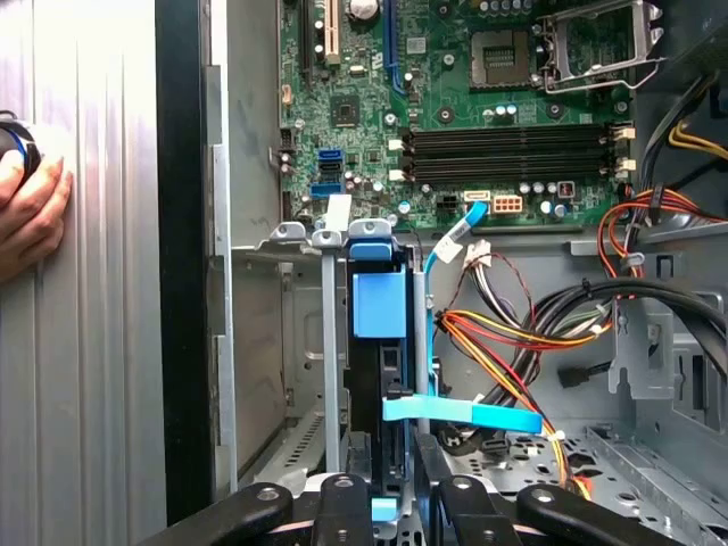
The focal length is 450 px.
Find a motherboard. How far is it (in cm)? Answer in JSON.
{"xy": [425, 108], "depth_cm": 32.0}
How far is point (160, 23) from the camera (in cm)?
17.3
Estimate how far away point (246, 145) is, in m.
0.275
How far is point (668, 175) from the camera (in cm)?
31.0
